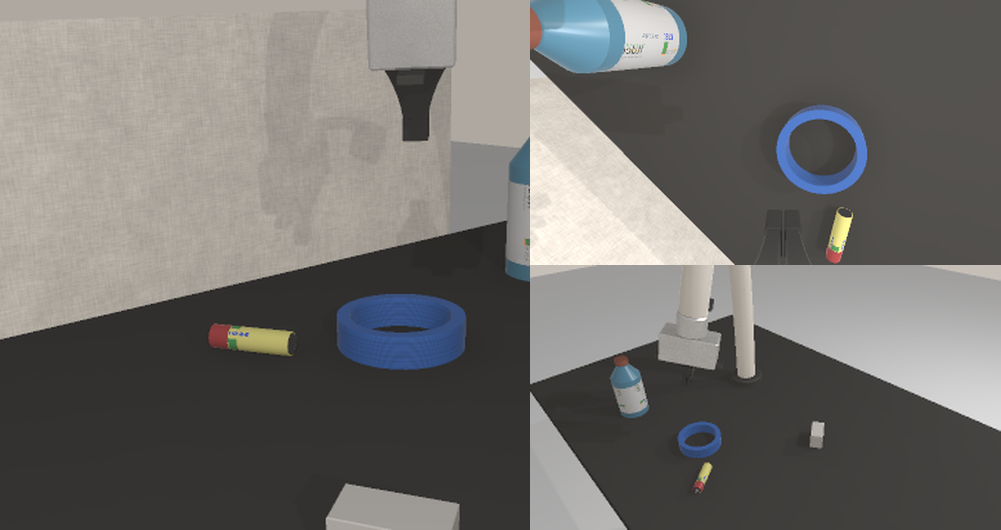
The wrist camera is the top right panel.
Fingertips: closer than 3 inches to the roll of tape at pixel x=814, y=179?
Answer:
no
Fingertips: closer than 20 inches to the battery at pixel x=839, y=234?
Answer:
yes
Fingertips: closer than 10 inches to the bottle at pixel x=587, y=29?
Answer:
yes
